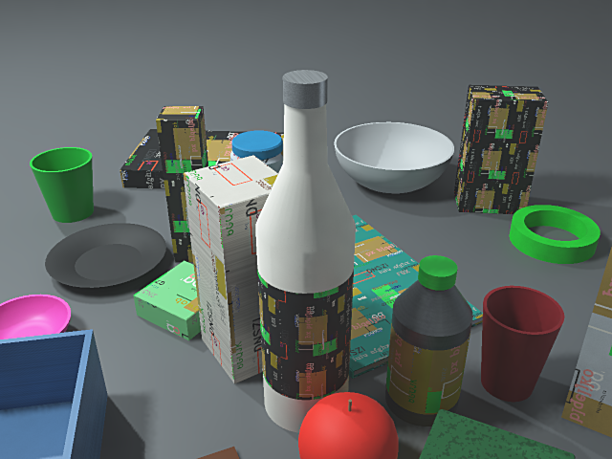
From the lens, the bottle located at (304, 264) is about 18 inches away.
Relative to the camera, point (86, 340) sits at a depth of 21 inches.
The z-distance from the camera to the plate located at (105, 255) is 30 inches.
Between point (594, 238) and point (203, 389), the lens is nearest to point (203, 389).
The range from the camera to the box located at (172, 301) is 26 inches.
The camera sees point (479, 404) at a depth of 22 inches.
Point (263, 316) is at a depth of 20 inches.
